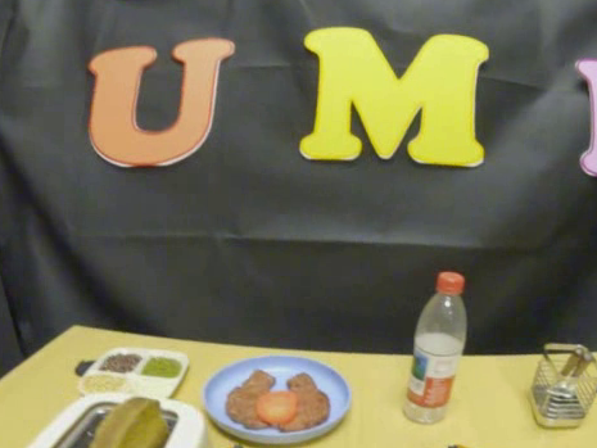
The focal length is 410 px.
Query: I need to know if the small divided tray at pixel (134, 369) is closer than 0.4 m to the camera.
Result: No.
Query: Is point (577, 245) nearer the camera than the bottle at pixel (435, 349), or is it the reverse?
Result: The bottle at pixel (435, 349), I think.
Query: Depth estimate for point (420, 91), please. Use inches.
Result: 29.5 in from the camera.
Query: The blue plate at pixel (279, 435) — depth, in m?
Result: 0.414 m.
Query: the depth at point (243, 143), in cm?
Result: It's 78.4 cm away.
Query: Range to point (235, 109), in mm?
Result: I'd estimate 779 mm.
